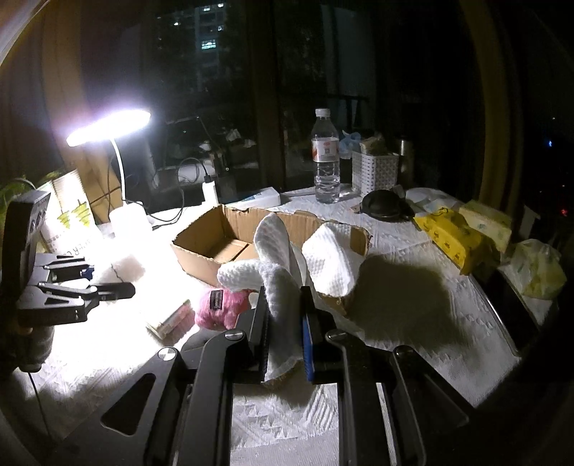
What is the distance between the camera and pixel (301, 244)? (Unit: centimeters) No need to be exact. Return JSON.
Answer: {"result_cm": 33}
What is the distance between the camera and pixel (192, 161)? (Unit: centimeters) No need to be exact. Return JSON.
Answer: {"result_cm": 54}
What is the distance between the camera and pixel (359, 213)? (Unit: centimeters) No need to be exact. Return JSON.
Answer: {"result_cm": 46}
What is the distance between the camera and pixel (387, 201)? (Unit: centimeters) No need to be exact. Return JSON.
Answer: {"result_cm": 41}
